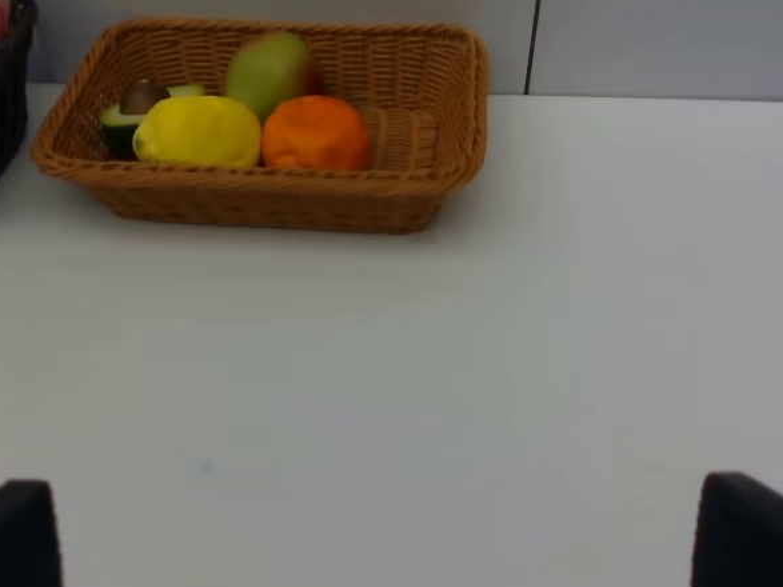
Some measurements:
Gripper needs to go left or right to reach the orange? left
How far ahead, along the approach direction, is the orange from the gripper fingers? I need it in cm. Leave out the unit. 43.9
